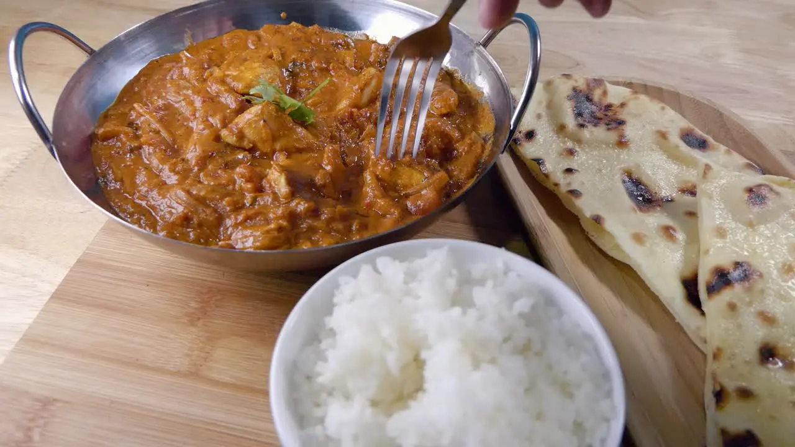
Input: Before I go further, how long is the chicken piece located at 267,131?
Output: Estimated 41 millimetres.
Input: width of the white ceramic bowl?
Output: The white ceramic bowl: about 102 millimetres.
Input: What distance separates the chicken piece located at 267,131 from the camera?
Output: Around 295 millimetres.
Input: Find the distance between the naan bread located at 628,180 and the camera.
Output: About 299 millimetres.
